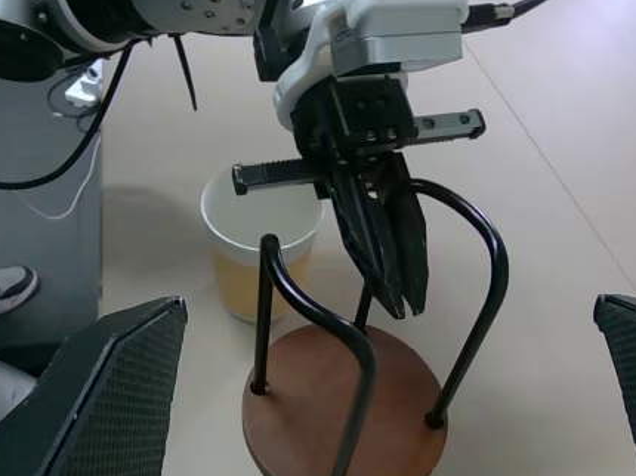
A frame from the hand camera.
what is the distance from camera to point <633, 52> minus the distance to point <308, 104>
Point <633, 52> sits 46.9 cm further back.
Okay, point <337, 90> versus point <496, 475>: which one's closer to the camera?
The nearer one is point <337, 90>.
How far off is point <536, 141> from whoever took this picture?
Around 56.6 cm.
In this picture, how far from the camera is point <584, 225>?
48.8 cm, roughly.
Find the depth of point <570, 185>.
Somewhere near 52.3 cm.
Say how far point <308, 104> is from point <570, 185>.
The distance is about 34.7 cm.
